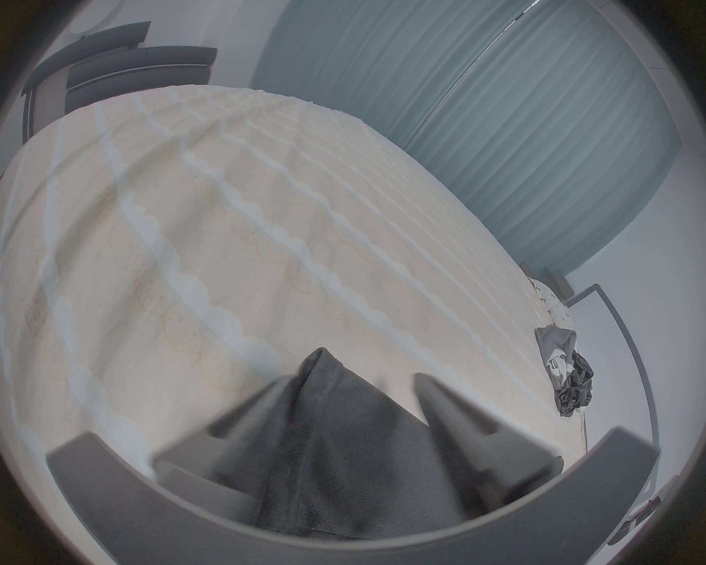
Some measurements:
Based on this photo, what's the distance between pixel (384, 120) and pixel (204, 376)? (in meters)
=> approx 1.613 meters
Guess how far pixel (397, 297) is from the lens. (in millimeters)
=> About 180 millimeters.
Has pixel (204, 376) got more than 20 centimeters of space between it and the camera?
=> no
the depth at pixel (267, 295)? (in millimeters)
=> About 115 millimeters.
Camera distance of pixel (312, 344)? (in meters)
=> The camera is 0.114 meters from pixel (312, 344).
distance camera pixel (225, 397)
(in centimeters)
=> Looks like 7.3 centimeters.
